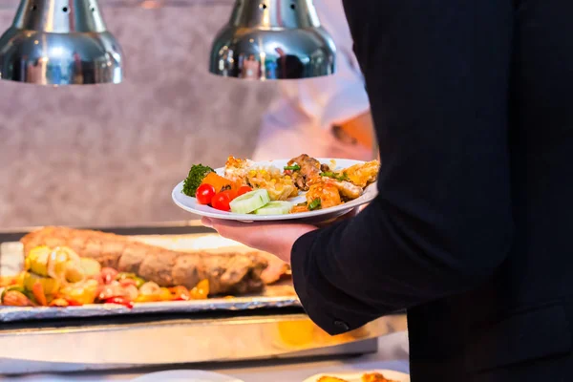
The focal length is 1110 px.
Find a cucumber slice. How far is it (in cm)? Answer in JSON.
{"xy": [249, 201], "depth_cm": 141.5}
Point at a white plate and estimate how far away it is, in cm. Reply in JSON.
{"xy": [301, 199], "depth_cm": 154.9}
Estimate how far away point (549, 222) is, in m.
1.14
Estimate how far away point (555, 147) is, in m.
1.11
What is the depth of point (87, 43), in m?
1.65
